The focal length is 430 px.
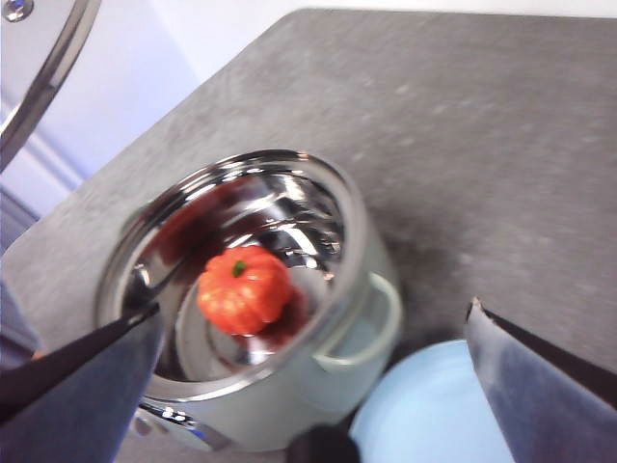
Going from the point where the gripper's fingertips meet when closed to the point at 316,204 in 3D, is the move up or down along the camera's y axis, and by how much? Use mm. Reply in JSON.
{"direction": "up", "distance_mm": 49}

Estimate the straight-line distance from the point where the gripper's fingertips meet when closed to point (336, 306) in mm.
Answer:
151

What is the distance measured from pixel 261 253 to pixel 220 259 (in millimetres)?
38

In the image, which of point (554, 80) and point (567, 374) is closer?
point (567, 374)

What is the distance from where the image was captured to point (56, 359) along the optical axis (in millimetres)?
90

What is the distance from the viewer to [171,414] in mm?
299

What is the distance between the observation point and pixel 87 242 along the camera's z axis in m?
0.668

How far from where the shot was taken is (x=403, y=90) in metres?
0.628

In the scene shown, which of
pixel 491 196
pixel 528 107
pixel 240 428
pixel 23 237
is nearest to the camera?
pixel 240 428

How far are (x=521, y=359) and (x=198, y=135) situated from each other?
2.396ft

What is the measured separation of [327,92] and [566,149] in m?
0.367

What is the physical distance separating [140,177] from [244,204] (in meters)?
0.381

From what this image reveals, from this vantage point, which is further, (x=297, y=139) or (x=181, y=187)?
(x=297, y=139)

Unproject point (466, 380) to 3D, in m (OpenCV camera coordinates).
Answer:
(0.120, 0.121, 0.350)

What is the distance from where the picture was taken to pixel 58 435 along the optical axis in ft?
0.265

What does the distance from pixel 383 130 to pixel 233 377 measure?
1.348ft

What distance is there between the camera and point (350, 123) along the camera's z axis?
0.622 meters

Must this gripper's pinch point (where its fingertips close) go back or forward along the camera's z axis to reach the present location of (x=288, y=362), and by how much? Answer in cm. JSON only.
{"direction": "forward", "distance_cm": 13.9}

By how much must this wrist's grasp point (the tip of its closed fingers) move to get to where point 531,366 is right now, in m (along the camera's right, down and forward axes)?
(0.048, 0.004, -0.037)

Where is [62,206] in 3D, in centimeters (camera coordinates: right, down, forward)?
(-44.3, -4.1, 76.3)

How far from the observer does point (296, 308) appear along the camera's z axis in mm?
420

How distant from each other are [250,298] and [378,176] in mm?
252

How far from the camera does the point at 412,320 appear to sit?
1.321 feet

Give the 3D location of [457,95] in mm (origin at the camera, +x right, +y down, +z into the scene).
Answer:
(187, -178, 577)

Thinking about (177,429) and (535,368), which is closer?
(535,368)

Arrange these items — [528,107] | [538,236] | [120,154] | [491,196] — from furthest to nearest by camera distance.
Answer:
[120,154] > [528,107] > [491,196] > [538,236]

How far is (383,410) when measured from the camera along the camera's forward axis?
35.1 centimetres
